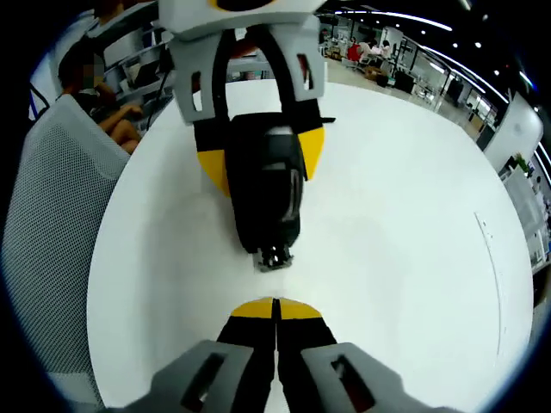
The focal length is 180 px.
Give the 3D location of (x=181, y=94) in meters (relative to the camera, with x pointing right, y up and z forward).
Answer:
(-0.064, 0.078, 0.088)

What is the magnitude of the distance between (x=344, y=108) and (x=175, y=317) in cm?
42.2

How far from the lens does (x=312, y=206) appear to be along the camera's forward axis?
17.3cm

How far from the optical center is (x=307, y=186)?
18.7cm

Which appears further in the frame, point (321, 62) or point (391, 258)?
point (391, 258)

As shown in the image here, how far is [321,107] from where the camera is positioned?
11.97 inches

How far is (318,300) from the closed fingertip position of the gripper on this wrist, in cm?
2.8

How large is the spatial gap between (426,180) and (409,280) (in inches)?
7.26

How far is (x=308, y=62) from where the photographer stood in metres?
0.088

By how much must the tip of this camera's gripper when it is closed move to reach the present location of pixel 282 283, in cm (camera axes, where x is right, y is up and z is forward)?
(-0.1, 0.7, 0.7)

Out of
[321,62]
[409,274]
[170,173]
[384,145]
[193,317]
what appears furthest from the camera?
[384,145]

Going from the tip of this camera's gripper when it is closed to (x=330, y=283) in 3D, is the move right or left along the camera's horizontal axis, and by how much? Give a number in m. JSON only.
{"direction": "right", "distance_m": 0.037}

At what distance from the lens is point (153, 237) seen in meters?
0.143

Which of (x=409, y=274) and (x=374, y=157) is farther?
(x=374, y=157)

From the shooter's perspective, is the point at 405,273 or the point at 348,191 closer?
the point at 405,273

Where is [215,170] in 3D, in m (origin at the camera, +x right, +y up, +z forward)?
(-0.046, 0.031, 0.126)

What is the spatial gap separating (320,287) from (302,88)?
0.147 meters

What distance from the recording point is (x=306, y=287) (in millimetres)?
132

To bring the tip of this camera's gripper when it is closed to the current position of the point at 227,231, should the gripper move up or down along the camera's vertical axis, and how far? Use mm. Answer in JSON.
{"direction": "up", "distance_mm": 45}

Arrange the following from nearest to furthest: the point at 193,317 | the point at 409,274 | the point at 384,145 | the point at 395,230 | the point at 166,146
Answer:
the point at 193,317, the point at 409,274, the point at 395,230, the point at 166,146, the point at 384,145

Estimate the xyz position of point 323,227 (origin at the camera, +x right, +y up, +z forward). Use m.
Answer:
(0.040, -0.013, 0.162)

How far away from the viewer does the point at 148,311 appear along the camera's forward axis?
10.6 centimetres

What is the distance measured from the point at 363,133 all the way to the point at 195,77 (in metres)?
0.270

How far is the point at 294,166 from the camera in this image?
0.332 feet

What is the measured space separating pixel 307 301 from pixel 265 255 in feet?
0.158

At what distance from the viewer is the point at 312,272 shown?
0.456 ft

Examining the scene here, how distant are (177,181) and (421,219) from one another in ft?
0.967
